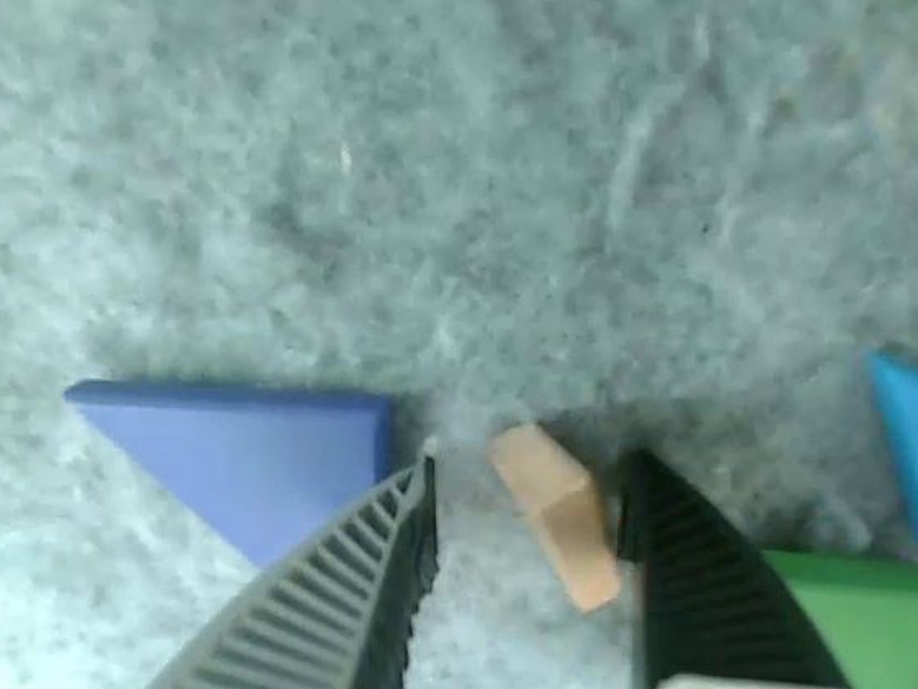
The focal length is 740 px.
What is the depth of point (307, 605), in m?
0.092
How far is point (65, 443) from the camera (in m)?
0.130
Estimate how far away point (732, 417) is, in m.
0.118
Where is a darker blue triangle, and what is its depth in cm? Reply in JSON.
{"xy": [250, 453], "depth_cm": 12.1}
